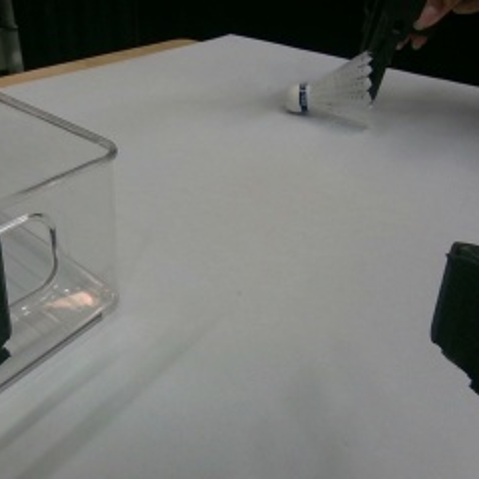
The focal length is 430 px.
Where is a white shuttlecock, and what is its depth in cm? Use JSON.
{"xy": [336, 94], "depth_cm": 40.4}
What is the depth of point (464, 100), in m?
0.472
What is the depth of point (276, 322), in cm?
20.1
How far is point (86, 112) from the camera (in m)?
0.390
